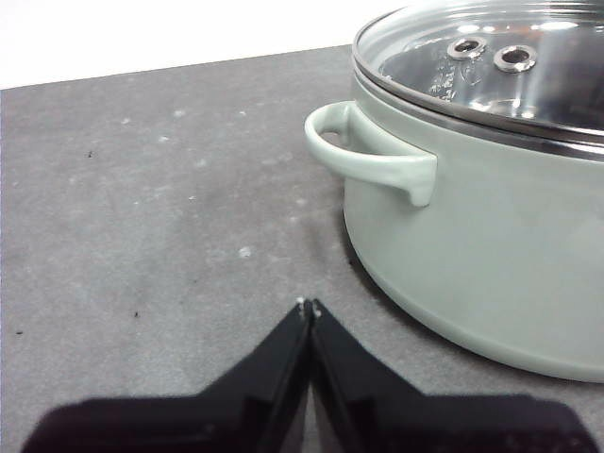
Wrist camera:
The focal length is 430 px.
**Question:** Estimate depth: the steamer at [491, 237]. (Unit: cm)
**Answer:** Maybe 18.0 centimetres.

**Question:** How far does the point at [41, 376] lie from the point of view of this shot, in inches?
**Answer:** The camera is 9.6 inches from the point at [41, 376].

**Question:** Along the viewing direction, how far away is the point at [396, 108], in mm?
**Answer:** 189 millimetres from the camera.

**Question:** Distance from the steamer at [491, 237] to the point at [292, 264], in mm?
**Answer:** The distance is about 155 millimetres.

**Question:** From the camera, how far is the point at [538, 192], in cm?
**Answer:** Estimated at 16.0 centimetres.

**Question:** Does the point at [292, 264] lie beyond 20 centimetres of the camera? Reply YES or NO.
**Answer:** YES

